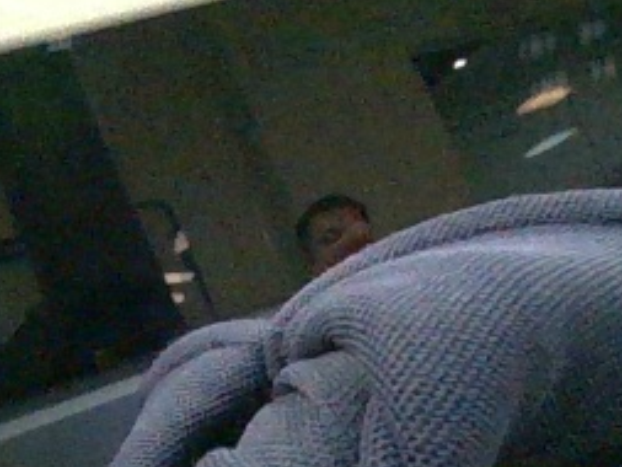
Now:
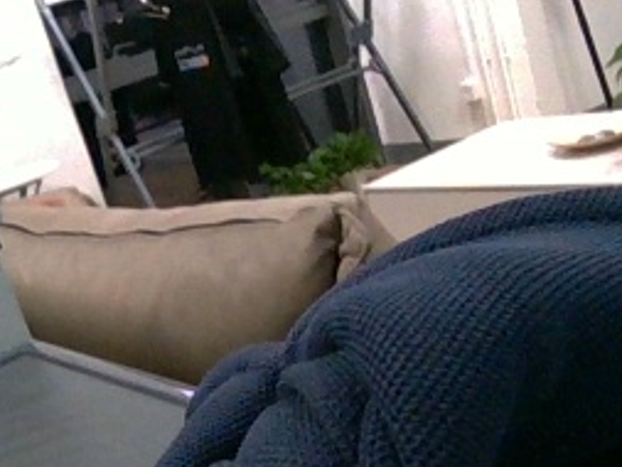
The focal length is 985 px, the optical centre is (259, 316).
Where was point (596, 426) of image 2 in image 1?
on the gripper
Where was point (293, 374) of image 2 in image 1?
on the gripper
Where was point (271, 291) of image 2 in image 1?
out of view
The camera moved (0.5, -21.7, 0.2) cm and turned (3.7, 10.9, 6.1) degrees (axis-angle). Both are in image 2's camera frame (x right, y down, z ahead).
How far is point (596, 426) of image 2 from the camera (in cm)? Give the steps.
Same point in image 1: it moves with the camera, so can't triangulate
Depth by eye ~ 10.0 cm
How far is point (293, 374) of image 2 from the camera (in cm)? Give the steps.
Same point in image 1: it moves with the camera, so can't triangulate
Depth by eye ~ 9.0 cm
